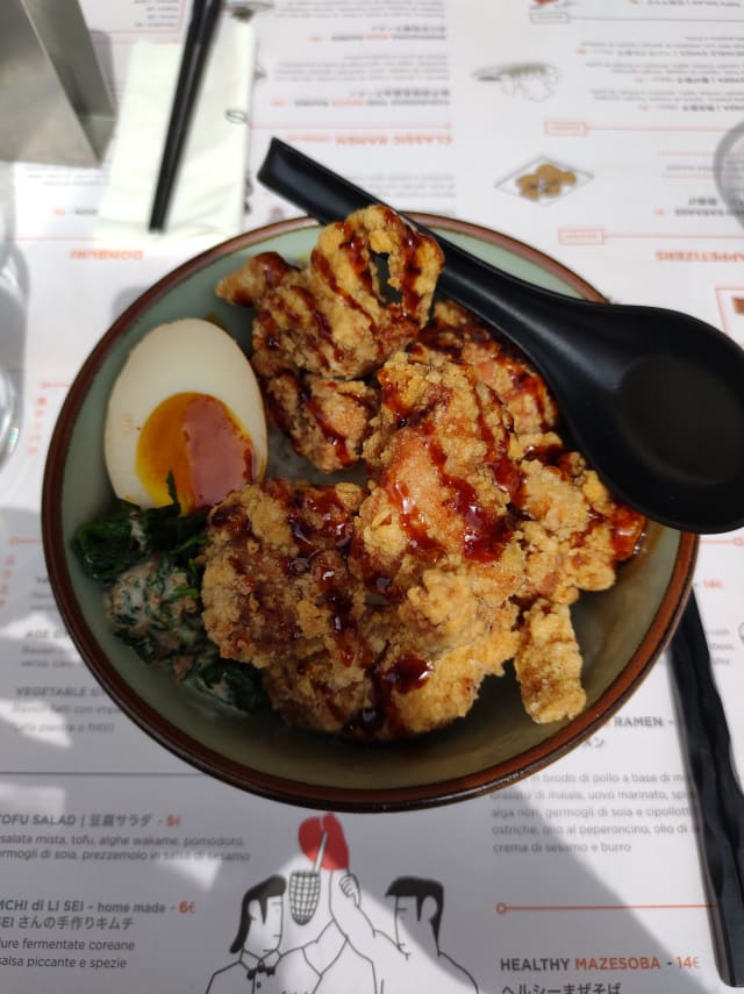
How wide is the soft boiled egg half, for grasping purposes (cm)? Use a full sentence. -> The real width of the soft boiled egg half is roughly 4.8cm.
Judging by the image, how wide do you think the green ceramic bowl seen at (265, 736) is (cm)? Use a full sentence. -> For the green ceramic bowl seen at (265, 736), the width is 16.3cm.
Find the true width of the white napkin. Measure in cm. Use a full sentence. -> The breadth of the white napkin is about 5.5cm.
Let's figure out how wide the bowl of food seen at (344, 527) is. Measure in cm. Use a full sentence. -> For the bowl of food seen at (344, 527), the width is 17.5cm.
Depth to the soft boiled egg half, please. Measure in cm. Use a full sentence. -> The z-distance from the camera to the soft boiled egg half is 25.4cm.
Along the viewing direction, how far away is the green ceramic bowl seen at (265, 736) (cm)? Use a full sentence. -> The depth of the green ceramic bowl seen at (265, 736) is 22.5cm.
